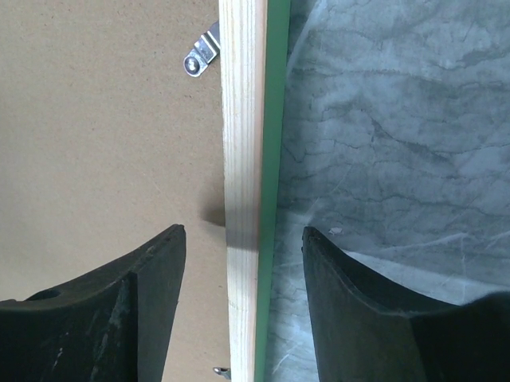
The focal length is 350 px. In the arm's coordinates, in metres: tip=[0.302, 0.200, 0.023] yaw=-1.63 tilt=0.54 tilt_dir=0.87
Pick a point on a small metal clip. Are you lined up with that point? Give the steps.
Small metal clip: pixel (204, 52)
Going straight down, the gripper lands at: (243, 232)
Gap right in the picture ≈ -0.018 m
Gap up in the picture ≈ 0.071 m
Picture right, in the arm's axes = (cos(yaw), sin(yaw)) = (cos(-1.63), sin(-1.63)) = (-0.059, -0.998)
Picture up, in the arm's axes = (-sin(yaw), cos(yaw)) = (0.998, -0.059)
Move = gap right * picture right + gap up * picture up = -0.018 * (-0.059, -0.998) + 0.071 * (0.998, -0.059) = (0.072, 0.014) m
New position = tip + move = (0.302, 0.200) + (0.072, 0.014) = (0.374, 0.214) m
Distance to move = sqrt(0.072^2 + 0.014^2) = 0.073 m
Lined up (within 0.02 m)? 0.073 >= 0.02, so no
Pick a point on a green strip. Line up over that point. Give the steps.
Green strip: pixel (270, 173)
Going straight down, the gripper lands at: (243, 232)
Gap right in the picture ≈ 0.009 m
Gap up in the picture ≈ 0.029 m
Picture right, in the arm's axes = (cos(yaw), sin(yaw)) = (cos(-1.63), sin(-1.63)) = (-0.059, -0.998)
Picture up, in the arm's axes = (-sin(yaw), cos(yaw)) = (0.998, -0.059)
Move = gap right * picture right + gap up * picture up = 0.009 * (-0.059, -0.998) + 0.029 * (0.998, -0.059) = (0.028, -0.011) m
New position = tip + move = (0.302, 0.200) + (0.028, -0.011) = (0.330, 0.189) m
Distance to move = sqrt(0.028^2 + (-0.011)^2) = 0.030 m
Lined up before the move (within 0.02 m)? 0.030 >= 0.02, so no
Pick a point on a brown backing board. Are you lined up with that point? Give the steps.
Brown backing board: pixel (68, 122)
Going straight down, the gripper lands at: (243, 232)
Gap right in the picture ≈ -0.104 m
Gap up in the picture ≈ 0.031 m
Picture right, in the arm's axes = (cos(yaw), sin(yaw)) = (cos(-1.63), sin(-1.63)) = (-0.059, -0.998)
Picture up, in the arm's axes = (-sin(yaw), cos(yaw)) = (0.998, -0.059)
Move = gap right * picture right + gap up * picture up = -0.104 * (-0.059, -0.998) + 0.031 * (0.998, -0.059) = (0.037, 0.102) m
New position = tip + move = (0.302, 0.200) + (0.037, 0.102) = (0.339, 0.302) m
Distance to move = sqrt(0.037^2 + 0.102^2) = 0.109 m
Lined up (within 0.02 m)? 0.109 >= 0.02, so no
